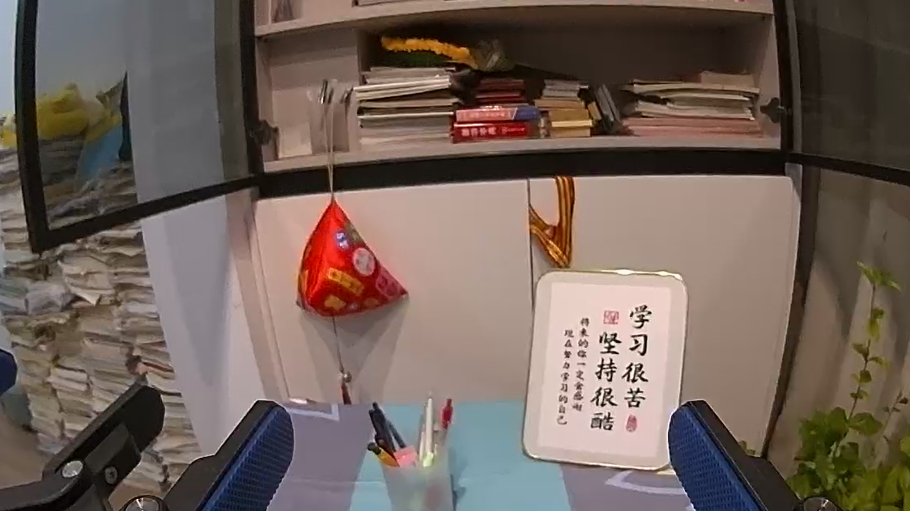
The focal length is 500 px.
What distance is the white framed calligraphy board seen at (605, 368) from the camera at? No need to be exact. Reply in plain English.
Along the camera's viewing axis, the white framed calligraphy board seen at (605, 368) is 23 in out.
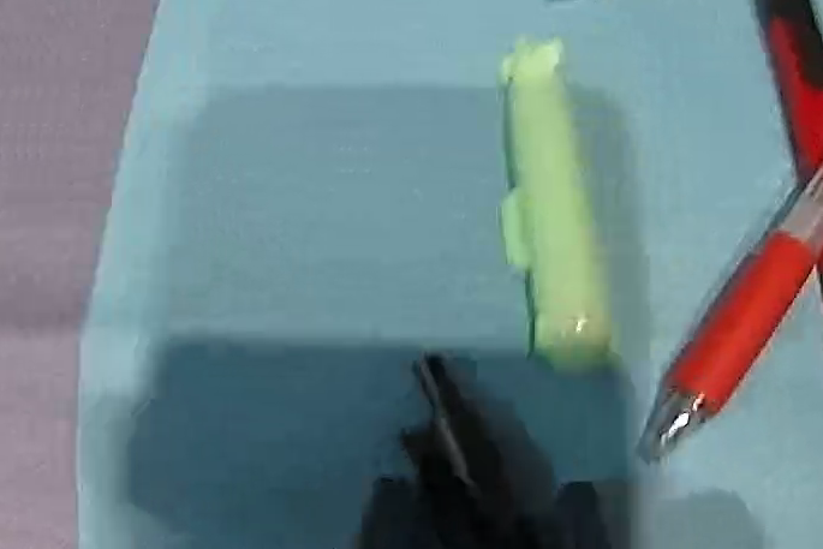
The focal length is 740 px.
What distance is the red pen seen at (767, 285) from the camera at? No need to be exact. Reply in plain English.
Along the camera's viewing axis, the red pen seen at (767, 285) is 5 in out.
